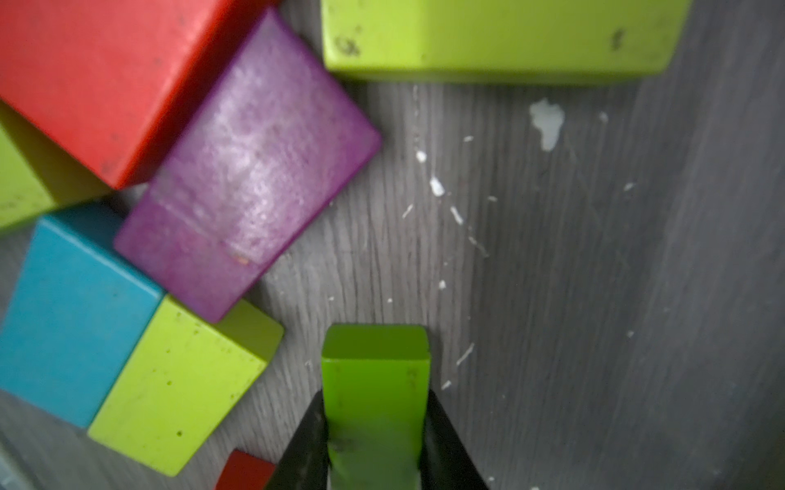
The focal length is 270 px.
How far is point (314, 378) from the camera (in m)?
0.093
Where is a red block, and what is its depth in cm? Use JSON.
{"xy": [110, 70], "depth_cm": 4.8}
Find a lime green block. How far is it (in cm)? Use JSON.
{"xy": [194, 364], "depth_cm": 7.5}
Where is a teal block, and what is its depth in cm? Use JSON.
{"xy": [83, 305], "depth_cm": 7.0}
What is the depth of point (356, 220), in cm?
7.4
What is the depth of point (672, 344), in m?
0.084
